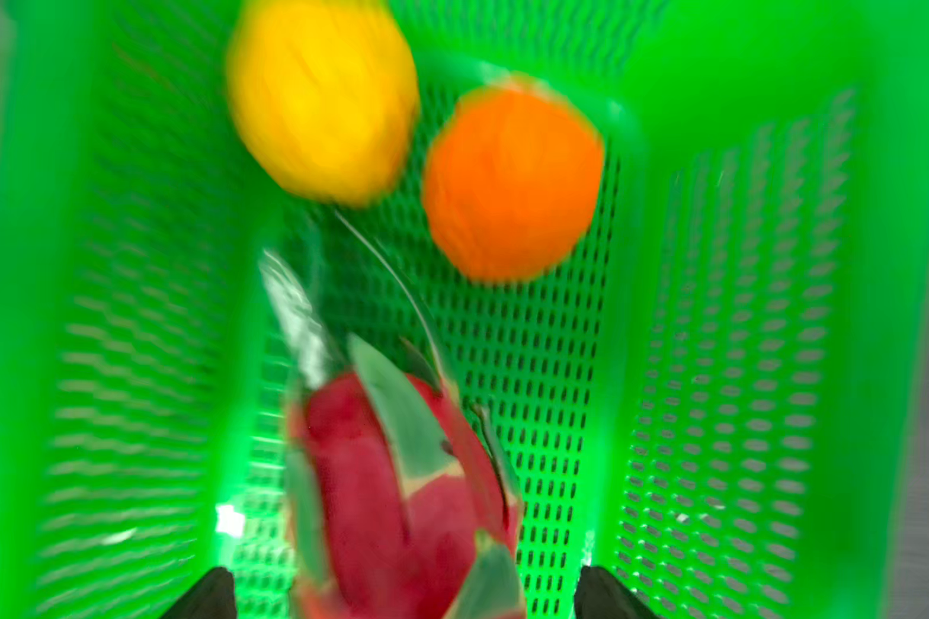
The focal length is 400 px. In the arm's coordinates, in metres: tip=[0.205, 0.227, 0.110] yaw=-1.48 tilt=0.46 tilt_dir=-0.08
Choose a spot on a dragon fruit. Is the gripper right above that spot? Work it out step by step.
Dragon fruit: pixel (394, 491)
Spot straight below the gripper: (414, 542)
Error right in the picture ≈ -0.006 m
Error up in the picture ≈ 0.012 m
Picture right, in the arm's axes = (cos(yaw), sin(yaw)) = (cos(-1.48), sin(-1.48)) = (0.091, -0.996)
Picture up, in the arm's axes = (-sin(yaw), cos(yaw)) = (0.996, 0.091)
Move = error right × picture right + error up × picture up = -0.006 × (0.091, -0.996) + 0.012 × (0.996, 0.091) = (0.011, 0.007) m
New position = tip + move = (0.205, 0.227) + (0.011, 0.007) = (0.216, 0.234) m
Length of the move = √(0.011² + 0.007²) = 0.013 m
Lined up (within 0.02 m)? 0.013 < 0.02, so yes
